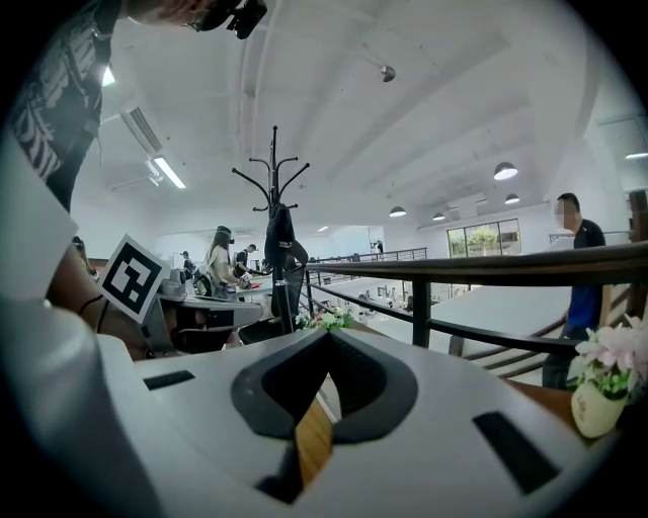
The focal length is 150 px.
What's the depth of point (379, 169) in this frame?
385.3 centimetres

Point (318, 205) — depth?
433.7 centimetres

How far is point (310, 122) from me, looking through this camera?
234.6 centimetres

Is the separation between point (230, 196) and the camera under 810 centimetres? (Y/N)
Y

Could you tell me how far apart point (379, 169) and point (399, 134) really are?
127.2 centimetres

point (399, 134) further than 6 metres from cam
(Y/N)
N

